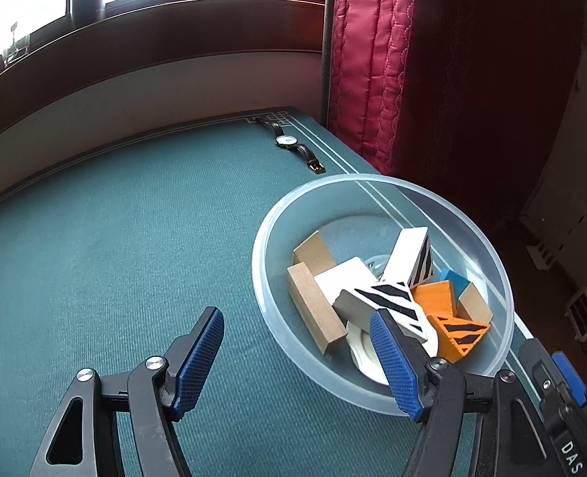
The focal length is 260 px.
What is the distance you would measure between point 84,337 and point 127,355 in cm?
4.8

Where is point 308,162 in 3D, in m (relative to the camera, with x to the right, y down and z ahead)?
(0.019, -0.098, 0.324)

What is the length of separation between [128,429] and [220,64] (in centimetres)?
51.4

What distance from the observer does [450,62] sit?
0.790 ft

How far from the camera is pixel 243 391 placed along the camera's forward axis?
14.4 cm

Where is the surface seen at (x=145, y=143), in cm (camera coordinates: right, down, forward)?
(-24.5, -15.9, 36.0)

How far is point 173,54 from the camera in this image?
322 mm

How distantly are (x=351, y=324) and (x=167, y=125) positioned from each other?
0.45 m

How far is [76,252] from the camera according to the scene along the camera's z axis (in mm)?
202

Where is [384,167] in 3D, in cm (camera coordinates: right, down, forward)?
(13.4, -10.5, 35.8)

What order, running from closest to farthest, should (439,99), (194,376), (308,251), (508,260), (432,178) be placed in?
(194,376) → (308,251) → (439,99) → (432,178) → (508,260)

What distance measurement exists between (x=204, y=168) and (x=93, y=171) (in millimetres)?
196

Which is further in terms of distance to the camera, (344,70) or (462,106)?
(344,70)

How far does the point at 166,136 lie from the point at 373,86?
337 millimetres

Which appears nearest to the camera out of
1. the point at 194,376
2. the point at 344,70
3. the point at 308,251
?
the point at 194,376

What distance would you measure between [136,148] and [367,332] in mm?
416

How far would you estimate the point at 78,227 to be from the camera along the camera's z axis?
0.743 feet

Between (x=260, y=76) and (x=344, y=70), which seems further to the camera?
(x=260, y=76)

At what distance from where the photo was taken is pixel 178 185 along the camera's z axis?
28.5 cm

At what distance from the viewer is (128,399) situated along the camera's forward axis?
5.1 centimetres

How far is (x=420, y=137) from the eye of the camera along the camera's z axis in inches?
12.39

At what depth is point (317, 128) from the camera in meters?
0.42

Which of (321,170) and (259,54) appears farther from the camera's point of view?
(259,54)
